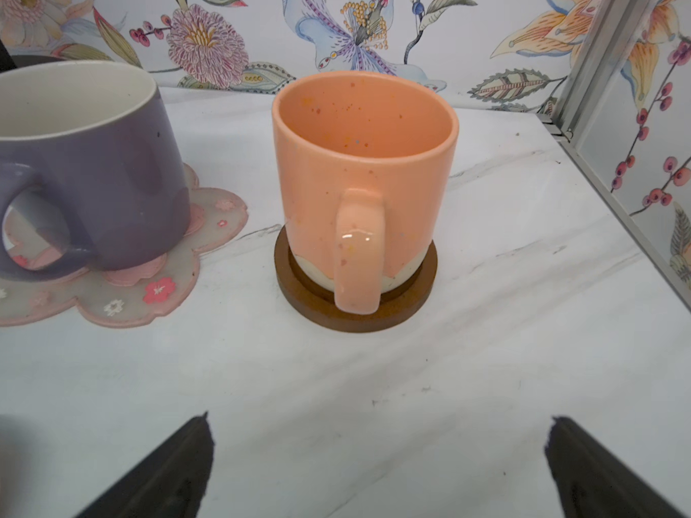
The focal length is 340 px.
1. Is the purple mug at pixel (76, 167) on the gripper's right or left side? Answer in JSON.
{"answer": "left"}
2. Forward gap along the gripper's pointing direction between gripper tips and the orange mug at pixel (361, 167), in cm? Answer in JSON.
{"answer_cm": 7.1}
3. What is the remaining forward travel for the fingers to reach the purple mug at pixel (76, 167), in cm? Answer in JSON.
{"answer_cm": 9.8}
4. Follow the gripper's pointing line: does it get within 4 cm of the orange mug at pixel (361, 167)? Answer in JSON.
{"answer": false}
